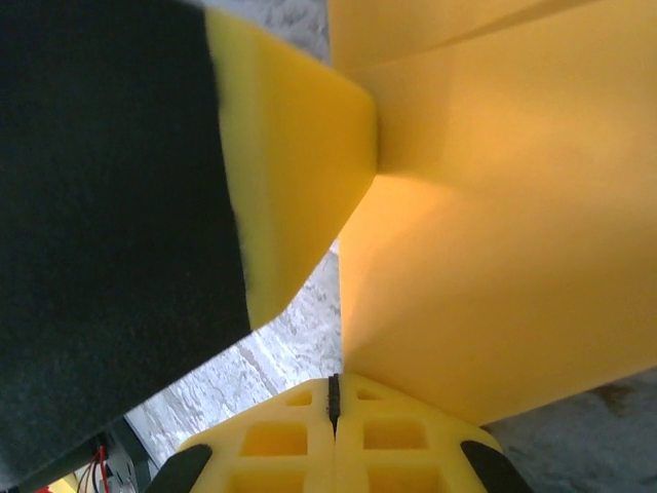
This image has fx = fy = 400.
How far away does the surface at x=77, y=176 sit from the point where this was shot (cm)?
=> 3.5
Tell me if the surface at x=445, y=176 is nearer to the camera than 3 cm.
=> no
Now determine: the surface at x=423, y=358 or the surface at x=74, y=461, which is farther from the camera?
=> surface at x=74, y=461
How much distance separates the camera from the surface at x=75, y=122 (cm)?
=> 3.4
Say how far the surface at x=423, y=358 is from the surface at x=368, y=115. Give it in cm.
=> 4.7
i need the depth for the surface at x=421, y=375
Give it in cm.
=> 7.9
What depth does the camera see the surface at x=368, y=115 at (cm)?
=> 6.7
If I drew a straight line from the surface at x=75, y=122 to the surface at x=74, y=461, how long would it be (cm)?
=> 36.8
